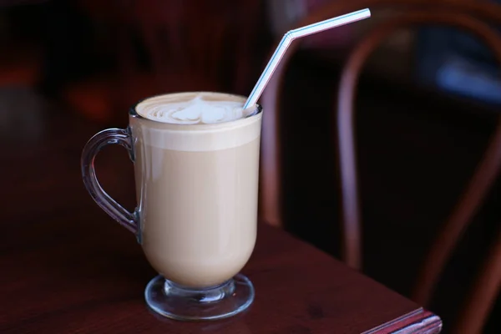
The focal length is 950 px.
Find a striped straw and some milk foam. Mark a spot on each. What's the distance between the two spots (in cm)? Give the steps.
Striped straw: pixel (294, 37), depth ≈ 58.8 cm
Milk foam: pixel (194, 110), depth ≈ 60.4 cm
Gap in the image plane ≈ 7.7 cm
Depth gap = 60.4 - 58.8 = 1.6 cm
Total distance = √(gap in the image plane² + depth gap²) = √(7.7² + 1.6²) = 7.9 cm
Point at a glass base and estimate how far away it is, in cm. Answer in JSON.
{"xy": [199, 299], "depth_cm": 61.4}
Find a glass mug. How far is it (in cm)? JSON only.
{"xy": [189, 206], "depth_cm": 58.0}
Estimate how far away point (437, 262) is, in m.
0.763
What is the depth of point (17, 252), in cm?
67.2
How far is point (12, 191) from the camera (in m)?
0.780
